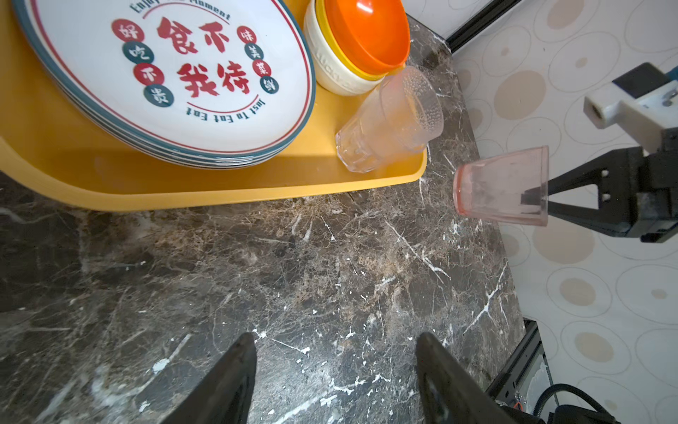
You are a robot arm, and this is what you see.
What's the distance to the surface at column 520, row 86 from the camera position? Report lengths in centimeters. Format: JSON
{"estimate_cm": 58.0}
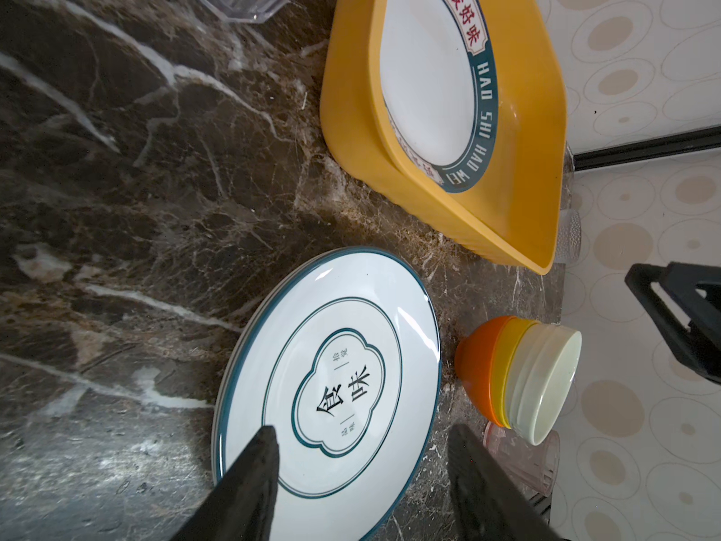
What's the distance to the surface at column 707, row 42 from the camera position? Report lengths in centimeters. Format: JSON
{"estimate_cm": 47.4}
